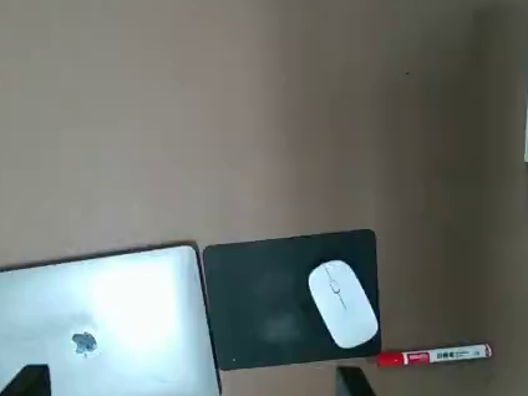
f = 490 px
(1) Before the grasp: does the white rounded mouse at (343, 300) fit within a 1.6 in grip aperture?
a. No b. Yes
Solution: a. No
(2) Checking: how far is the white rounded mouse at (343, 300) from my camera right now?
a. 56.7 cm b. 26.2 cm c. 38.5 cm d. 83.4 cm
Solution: a. 56.7 cm
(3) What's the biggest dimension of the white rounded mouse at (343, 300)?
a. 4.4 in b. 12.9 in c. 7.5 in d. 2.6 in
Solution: a. 4.4 in
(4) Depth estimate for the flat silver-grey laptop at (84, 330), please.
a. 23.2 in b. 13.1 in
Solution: a. 23.2 in
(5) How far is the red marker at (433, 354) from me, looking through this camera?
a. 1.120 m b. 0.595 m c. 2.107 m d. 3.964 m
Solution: b. 0.595 m
